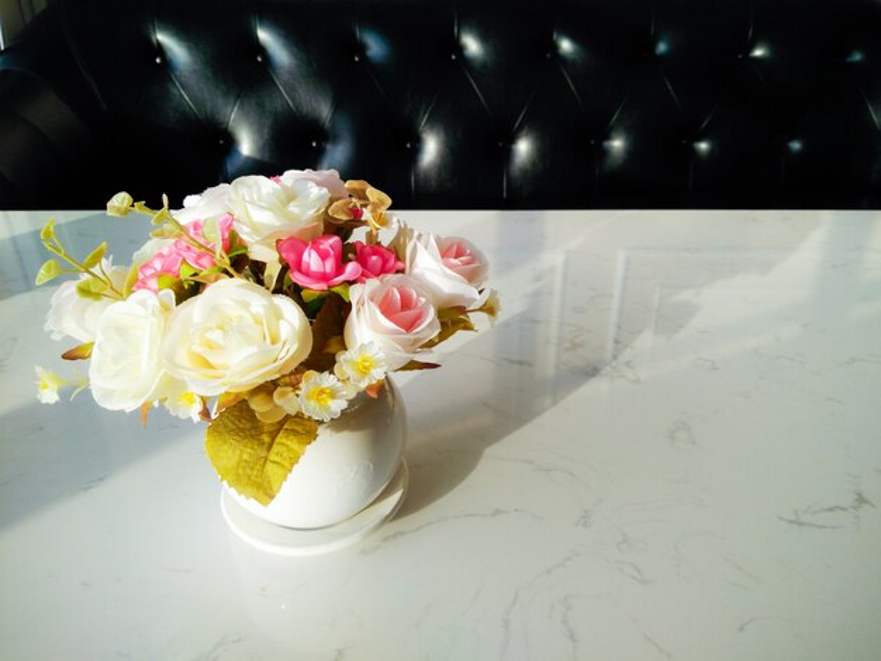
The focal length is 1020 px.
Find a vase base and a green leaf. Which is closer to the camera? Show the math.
Vase base: pixel (317, 535), depth: about 53.3 cm
Green leaf: pixel (256, 450), depth: about 46.8 cm
Depths: 46.8 < 53.3
Closer: green leaf
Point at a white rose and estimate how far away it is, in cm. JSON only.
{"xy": [235, 338], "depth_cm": 42.9}
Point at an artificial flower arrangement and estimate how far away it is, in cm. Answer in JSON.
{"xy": [261, 314], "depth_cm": 43.7}
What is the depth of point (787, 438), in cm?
61.6
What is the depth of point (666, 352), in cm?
70.6
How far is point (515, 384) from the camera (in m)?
0.67
